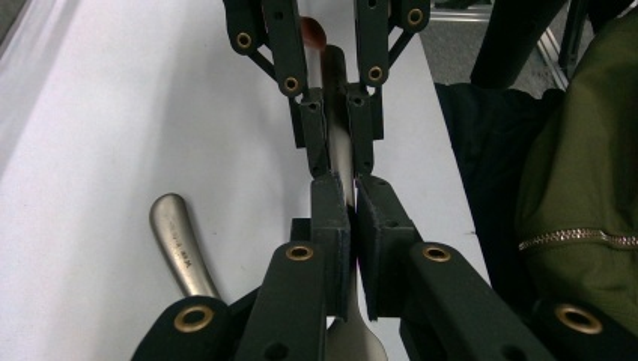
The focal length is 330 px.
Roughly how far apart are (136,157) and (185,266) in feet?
0.230

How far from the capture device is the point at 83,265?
0.149 m

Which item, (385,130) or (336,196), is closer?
(336,196)

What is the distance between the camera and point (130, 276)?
0.488ft

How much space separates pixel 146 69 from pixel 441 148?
185mm

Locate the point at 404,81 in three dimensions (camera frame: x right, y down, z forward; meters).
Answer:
(0.054, -0.063, 0.209)

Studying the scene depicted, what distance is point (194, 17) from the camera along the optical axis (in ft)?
0.737

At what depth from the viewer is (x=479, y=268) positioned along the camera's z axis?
0.159 meters

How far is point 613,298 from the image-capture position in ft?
0.563

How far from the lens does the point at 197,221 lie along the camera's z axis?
161mm

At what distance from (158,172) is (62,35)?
0.129m

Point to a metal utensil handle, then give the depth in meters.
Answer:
(340, 154), 0.115 meters

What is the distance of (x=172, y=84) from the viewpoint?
198mm

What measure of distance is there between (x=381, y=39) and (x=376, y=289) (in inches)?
3.37

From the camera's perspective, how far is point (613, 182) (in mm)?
195

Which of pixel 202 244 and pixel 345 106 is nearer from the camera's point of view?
pixel 345 106

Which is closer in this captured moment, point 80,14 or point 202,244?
point 202,244

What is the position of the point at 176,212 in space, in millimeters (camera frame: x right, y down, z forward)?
(-69, 16, 158)
